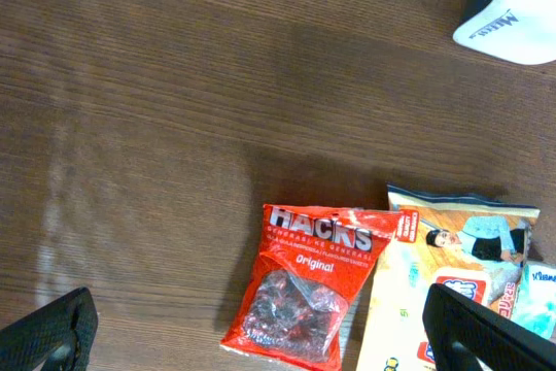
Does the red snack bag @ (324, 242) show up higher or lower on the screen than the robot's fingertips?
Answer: Higher
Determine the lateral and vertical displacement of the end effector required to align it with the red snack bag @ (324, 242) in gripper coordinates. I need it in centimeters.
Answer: Right: 5.2 centimeters; down: 9.1 centimeters
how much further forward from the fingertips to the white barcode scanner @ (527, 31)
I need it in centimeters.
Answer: Around 20.3 centimeters
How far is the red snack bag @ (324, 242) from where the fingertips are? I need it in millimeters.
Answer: Around 189 millimeters
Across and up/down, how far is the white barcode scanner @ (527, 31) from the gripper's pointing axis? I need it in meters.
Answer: Right: 0.198 meters; up: 0.067 meters
